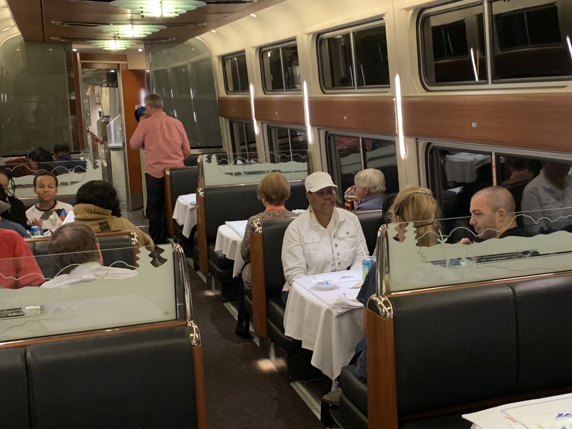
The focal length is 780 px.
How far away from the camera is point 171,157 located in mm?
9141

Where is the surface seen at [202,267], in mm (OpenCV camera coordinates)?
(-787, 510, 7594)

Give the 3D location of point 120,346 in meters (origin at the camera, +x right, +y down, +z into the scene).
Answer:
(-0.55, 0.44, 2.68)

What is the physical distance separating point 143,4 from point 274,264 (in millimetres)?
2765

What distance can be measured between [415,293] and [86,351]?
52.3 inches

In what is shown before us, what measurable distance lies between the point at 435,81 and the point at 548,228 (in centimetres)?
218

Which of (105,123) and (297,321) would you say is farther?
(105,123)

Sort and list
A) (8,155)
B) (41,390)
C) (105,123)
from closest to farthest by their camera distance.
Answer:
(41,390), (8,155), (105,123)

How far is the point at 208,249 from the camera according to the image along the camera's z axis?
7.36 m

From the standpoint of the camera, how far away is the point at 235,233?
19.8ft

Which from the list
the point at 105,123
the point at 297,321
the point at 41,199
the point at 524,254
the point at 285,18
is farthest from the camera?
the point at 105,123

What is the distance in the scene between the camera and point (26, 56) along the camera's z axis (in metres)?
11.7

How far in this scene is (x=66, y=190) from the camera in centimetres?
750

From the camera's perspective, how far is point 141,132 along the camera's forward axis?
9185 mm

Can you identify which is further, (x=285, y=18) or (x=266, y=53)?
(x=266, y=53)

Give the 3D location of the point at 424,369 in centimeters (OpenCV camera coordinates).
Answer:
(57, 63, 317)

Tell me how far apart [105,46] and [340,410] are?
9838 mm

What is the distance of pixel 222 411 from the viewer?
178 inches

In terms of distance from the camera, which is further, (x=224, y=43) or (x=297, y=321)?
(x=224, y=43)

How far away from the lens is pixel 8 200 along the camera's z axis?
6245 millimetres

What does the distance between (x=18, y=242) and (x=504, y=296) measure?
2562 mm

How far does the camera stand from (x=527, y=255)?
11.2ft

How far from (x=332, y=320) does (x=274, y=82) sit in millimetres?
6302
